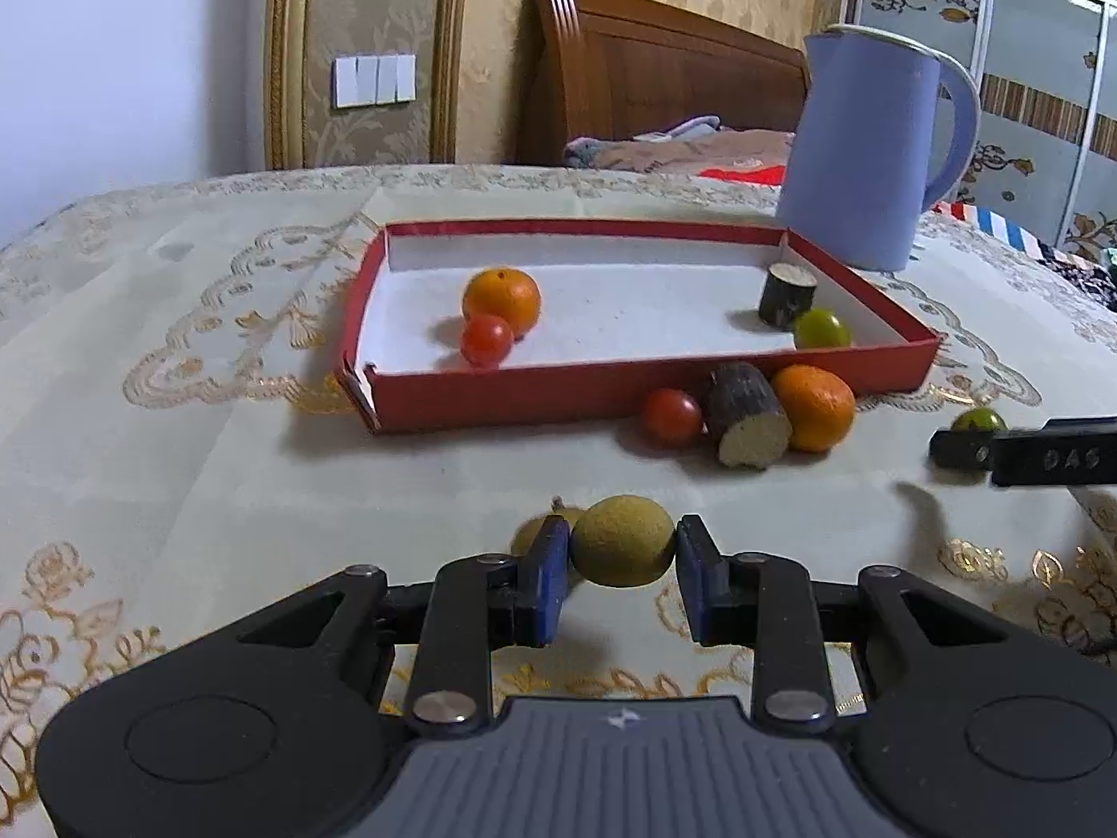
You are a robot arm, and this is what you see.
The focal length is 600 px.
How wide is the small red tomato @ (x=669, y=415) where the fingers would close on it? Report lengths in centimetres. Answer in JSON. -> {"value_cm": 2.7}
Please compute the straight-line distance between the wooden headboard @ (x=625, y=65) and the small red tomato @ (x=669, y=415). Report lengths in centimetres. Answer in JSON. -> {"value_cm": 140.0}
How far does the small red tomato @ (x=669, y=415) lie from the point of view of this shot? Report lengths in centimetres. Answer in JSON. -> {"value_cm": 25.6}
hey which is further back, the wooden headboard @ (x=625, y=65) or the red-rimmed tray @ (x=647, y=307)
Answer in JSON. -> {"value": "wooden headboard"}
